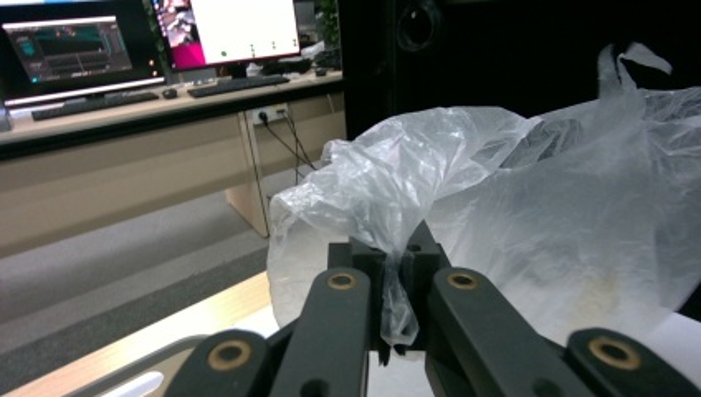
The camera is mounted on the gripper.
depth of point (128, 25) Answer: Approximately 154.8 cm.
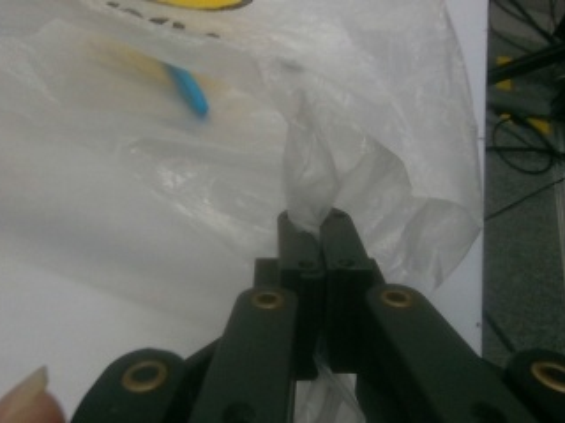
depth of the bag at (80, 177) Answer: Approximately 21.1 cm.
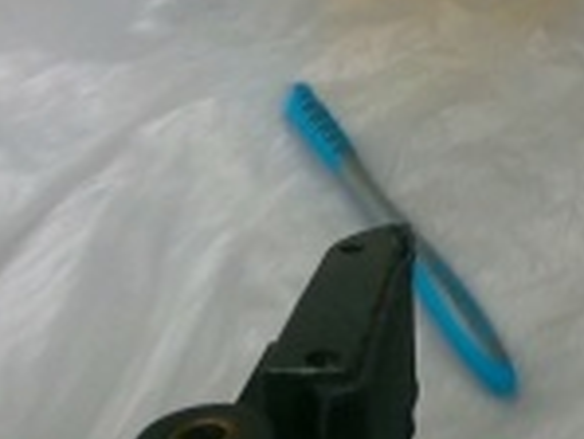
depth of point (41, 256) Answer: Approximately 24.9 cm.
